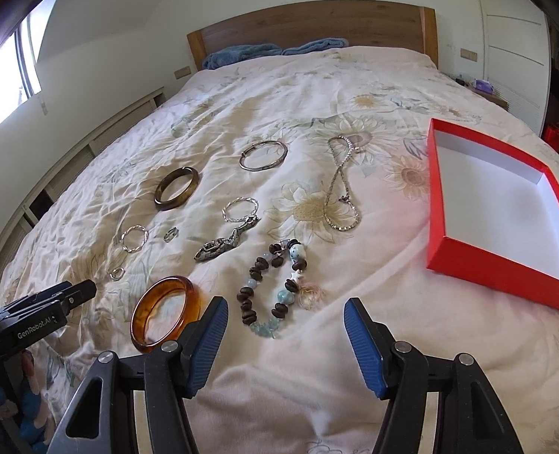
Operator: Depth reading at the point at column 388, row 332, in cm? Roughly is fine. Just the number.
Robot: 8
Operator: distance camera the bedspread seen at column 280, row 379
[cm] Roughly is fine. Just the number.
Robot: 12
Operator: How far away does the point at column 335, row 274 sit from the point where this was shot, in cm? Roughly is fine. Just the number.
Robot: 16
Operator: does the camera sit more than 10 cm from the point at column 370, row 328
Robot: No
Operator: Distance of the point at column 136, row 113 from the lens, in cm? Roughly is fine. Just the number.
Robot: 148
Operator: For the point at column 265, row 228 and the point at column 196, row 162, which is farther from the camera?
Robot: point at column 196, row 162
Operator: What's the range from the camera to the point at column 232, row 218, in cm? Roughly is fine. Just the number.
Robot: 24
